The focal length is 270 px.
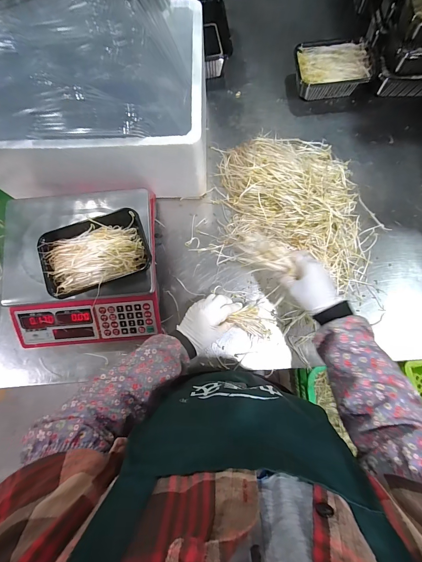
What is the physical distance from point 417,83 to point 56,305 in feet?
3.186

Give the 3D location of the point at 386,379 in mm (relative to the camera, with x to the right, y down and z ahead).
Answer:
(243, 137, 373)

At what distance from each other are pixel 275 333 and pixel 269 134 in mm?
492

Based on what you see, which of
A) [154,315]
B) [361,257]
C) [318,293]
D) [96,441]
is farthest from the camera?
[361,257]

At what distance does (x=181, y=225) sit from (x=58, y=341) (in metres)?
0.372

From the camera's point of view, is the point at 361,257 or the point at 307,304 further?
the point at 361,257

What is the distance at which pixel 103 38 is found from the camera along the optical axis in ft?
1.424

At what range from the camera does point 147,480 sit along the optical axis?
9.45 inches

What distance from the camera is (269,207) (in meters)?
0.608

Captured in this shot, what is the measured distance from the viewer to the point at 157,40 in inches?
17.91

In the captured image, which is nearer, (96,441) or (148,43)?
(96,441)

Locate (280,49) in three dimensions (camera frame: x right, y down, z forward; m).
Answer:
(0.186, -0.619, 0.720)

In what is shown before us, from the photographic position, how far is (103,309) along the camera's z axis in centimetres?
55.0

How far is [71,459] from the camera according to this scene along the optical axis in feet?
0.925

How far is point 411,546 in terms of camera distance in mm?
206

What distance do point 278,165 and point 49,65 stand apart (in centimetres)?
45.8

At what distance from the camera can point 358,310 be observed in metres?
0.599

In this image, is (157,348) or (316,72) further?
(316,72)

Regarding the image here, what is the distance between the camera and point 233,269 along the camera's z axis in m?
0.624

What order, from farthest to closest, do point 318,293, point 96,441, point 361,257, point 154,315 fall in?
point 361,257, point 154,315, point 318,293, point 96,441

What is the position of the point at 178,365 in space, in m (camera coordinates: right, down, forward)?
(-0.057, 0.146, 0.469)

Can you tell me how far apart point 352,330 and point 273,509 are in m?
0.260

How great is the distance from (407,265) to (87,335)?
2.392 ft
